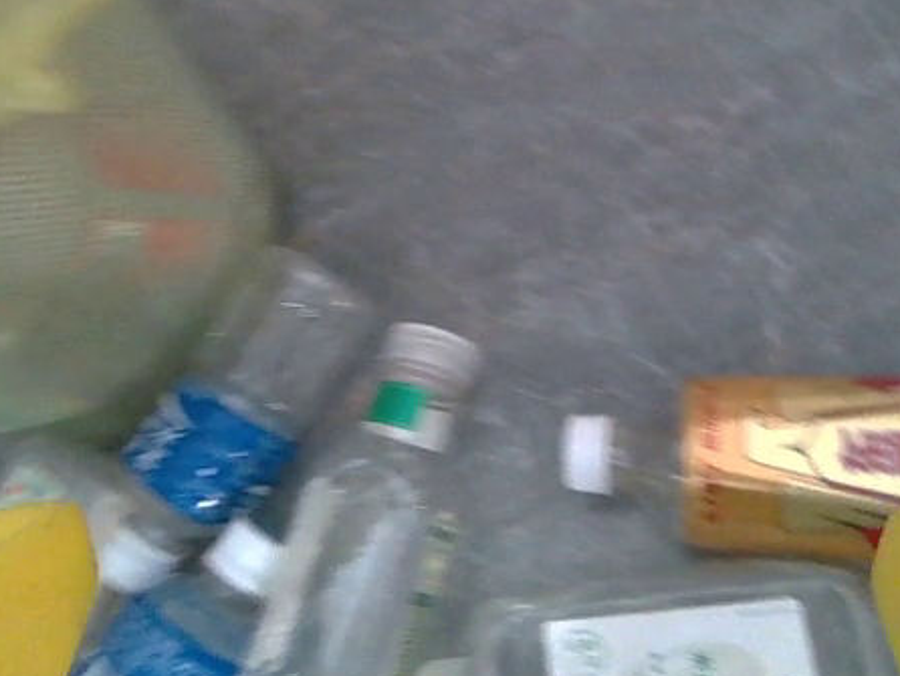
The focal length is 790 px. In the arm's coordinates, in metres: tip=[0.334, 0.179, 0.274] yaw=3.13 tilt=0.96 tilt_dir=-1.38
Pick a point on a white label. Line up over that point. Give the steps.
White label: at (719, 670)
Spot straight below the gripper: (647, 613)
Error right in the image: about 0.021 m
Error up in the image: about -0.018 m
Image right, in the arm's axes = (cos(yaw), sin(yaw)) = (cos(3.13), sin(3.13)) = (-1.000, 0.012)
Image up, in the arm's axes = (-sin(yaw), cos(yaw)) = (-0.012, -1.000)
Move = error right * image right + error up * image up = 0.021 * (-1.000, 0.012) + (-0.018) * (-0.012, -1.000) = (-0.021, 0.018) m
Target = tip + move = (0.334, 0.179) + (-0.021, 0.018) = (0.313, 0.197) m
Distance to move = sqrt((-0.021)^2 + 0.018^2) = 0.028 m
Lined up before moving (within 0.02 m)? 0.028 >= 0.02, so no
